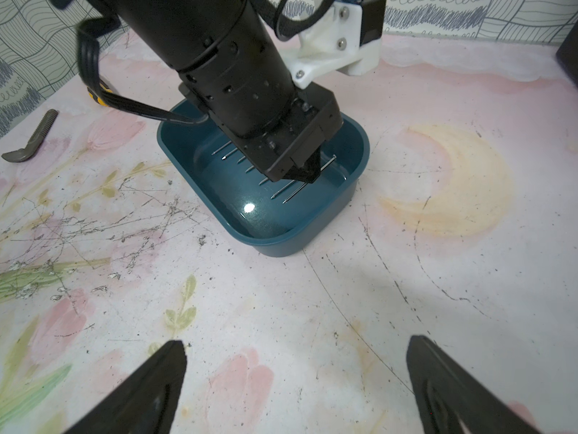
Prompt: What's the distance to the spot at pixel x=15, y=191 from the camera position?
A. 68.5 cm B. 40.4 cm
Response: B

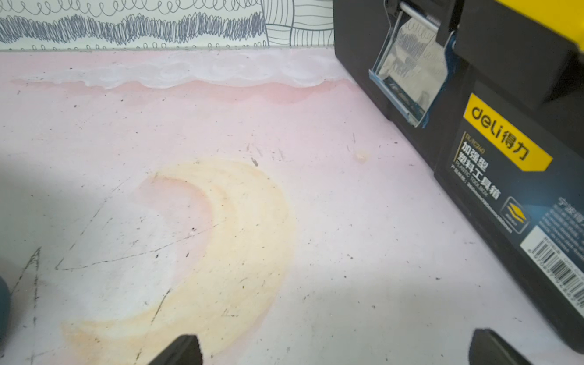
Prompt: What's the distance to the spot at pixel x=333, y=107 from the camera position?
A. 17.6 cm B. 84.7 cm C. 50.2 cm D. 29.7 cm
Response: D

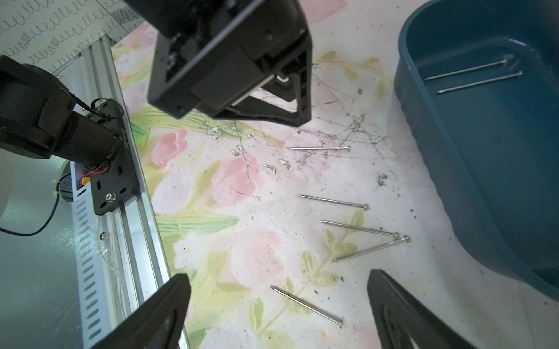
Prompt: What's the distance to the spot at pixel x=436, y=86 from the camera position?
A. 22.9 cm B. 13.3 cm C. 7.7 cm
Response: A

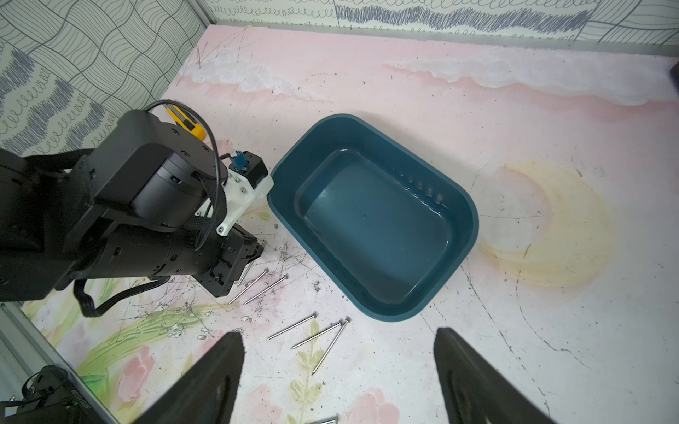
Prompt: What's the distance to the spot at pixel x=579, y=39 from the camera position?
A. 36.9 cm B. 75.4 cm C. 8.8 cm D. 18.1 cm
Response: A

